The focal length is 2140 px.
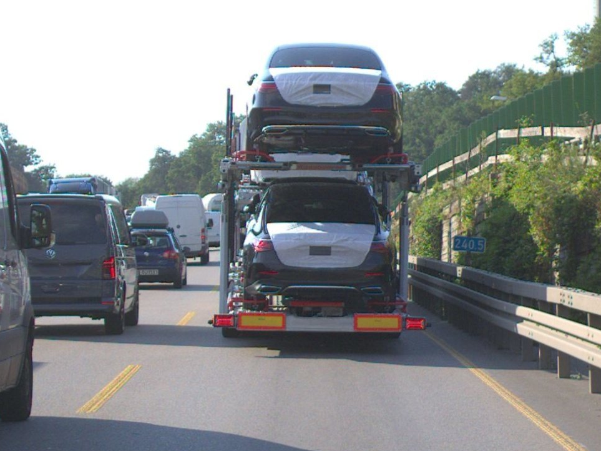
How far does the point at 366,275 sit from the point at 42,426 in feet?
29.4

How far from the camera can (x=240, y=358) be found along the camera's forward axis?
81.8 ft

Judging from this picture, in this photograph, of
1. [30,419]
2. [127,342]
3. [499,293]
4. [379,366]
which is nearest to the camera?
[30,419]

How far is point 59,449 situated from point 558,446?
3.56m

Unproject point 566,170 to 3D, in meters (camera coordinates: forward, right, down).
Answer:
(33.97, 4.23, -0.87)

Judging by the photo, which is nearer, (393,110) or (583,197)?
(393,110)

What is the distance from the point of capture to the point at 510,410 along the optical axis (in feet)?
59.8

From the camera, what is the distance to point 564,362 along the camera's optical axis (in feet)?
76.3

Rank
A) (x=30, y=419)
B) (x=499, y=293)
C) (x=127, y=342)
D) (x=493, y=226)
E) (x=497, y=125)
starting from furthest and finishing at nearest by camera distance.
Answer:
(x=497, y=125) > (x=493, y=226) > (x=499, y=293) > (x=127, y=342) > (x=30, y=419)

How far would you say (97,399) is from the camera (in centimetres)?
1903

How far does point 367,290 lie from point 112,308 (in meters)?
5.42

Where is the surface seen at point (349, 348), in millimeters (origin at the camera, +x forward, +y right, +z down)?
(26792, 611, 1536)

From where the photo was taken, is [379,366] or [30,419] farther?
[379,366]

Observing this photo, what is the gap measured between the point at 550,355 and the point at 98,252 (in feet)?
23.8

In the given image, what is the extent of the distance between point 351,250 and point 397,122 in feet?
5.19

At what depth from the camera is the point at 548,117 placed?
140 feet

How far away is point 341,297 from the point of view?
25.0m

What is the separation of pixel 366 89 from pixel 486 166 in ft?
83.2

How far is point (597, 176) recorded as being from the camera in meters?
30.6

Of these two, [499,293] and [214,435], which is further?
[499,293]

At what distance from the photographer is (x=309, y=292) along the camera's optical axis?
24833 millimetres

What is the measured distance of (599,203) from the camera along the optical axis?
29152 millimetres

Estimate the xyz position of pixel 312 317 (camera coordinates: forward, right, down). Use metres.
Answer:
(25.01, 0.14, 1.06)
